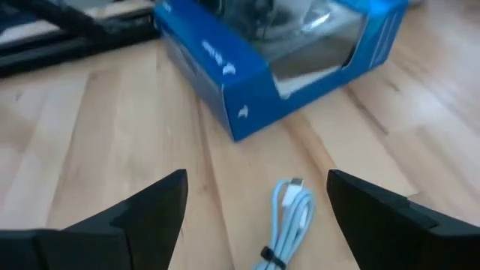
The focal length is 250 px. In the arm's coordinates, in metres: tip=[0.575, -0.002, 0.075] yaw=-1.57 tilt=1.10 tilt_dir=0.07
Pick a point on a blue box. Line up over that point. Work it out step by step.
Blue box: pixel (277, 52)
Where the gripper would land: (268, 235)
Gap right in the image ≈ 0.021 m
Gap up in the image ≈ 0.119 m
Image right, in the arm's axes = (cos(yaw), sin(yaw)) = (cos(-1.57), sin(-1.57)) = (0.001, -1.000)
Image up, in the arm's axes = (-sin(yaw), cos(yaw)) = (1.000, 0.001)
Move = gap right * image right + gap up * image up = 0.021 * (0.001, -1.000) + 0.119 * (1.000, 0.001) = (0.119, -0.021) m
Goal = tip + move = (0.575, -0.002) + (0.119, -0.021) = (0.694, -0.023) m
Length of the move = sqrt(0.119^2 + (-0.021)^2) = 0.121 m
Lined up before the move (within 0.02 m)? 0.121 >= 0.02, so no
